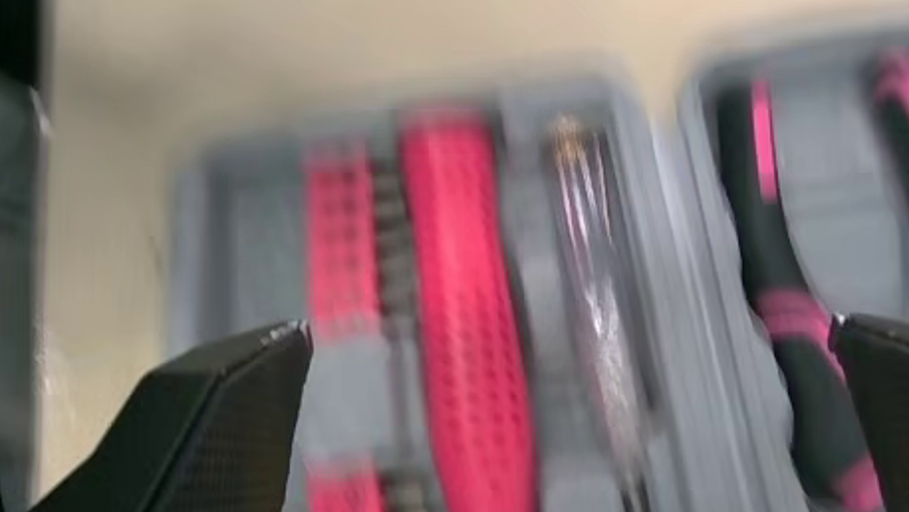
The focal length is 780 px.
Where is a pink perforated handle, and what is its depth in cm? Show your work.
Location: (473, 358)
Edges: (421, 344), (517, 332)
Size in pixels = sqrt((517 - 421)^2 + (344 - 332)^2) = 97 px
True size ≈ 2.3 cm
Distance = focal length * true size / size in pixels = 780 * 2.3 / 97 = 18.5 cm
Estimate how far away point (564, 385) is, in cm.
17.9
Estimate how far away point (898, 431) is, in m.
0.085
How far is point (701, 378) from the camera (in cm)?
17.0
